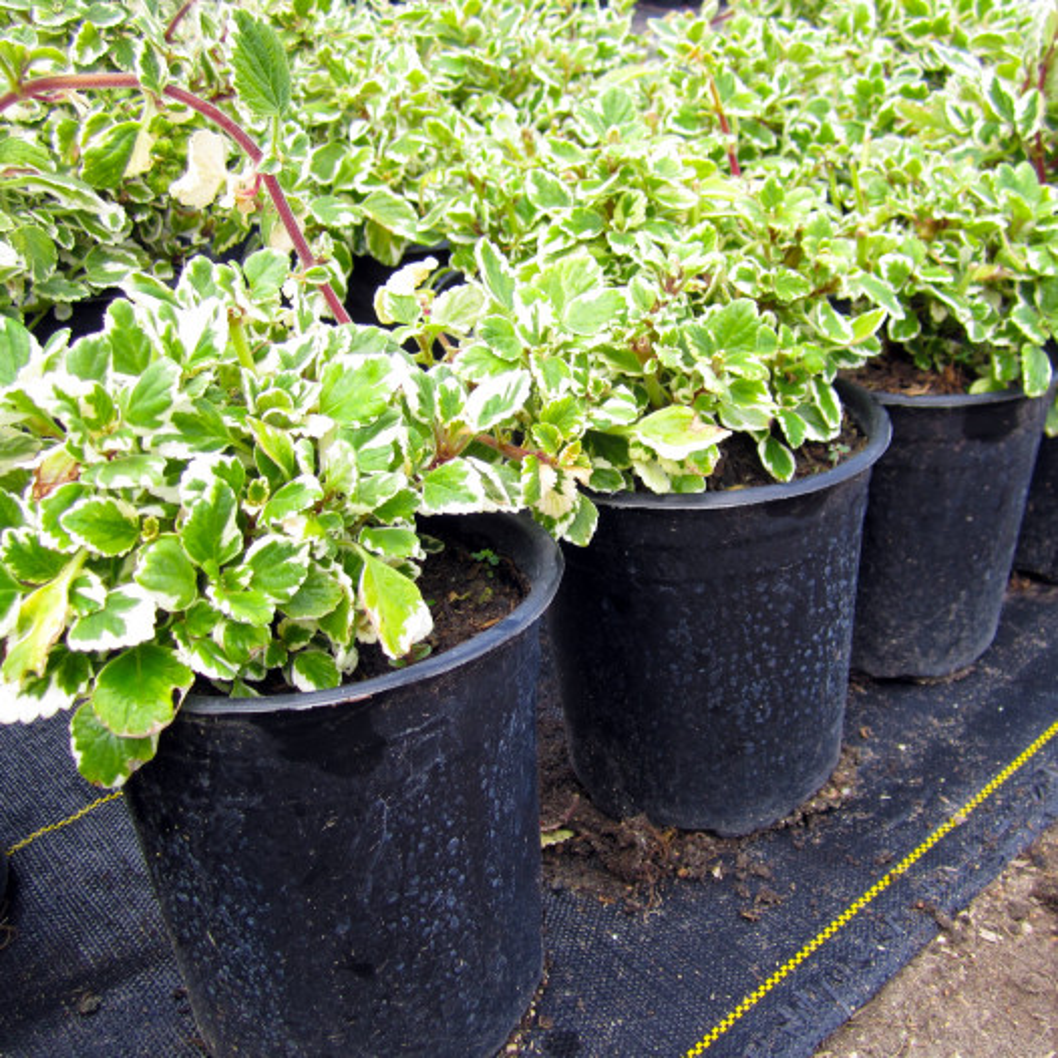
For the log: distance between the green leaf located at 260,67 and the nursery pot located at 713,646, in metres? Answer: Roughly 0.290 metres
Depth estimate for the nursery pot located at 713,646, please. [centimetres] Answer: Roughly 66.9 centimetres
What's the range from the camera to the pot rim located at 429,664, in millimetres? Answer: Roughly 530 millimetres
